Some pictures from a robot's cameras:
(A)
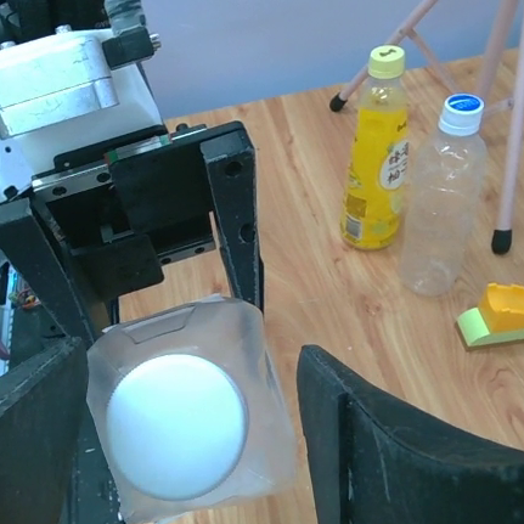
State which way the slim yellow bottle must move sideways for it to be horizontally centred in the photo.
Left.
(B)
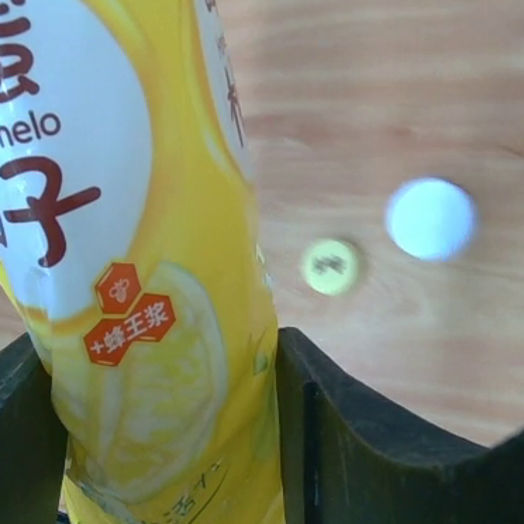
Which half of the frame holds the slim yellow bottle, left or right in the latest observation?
Left.
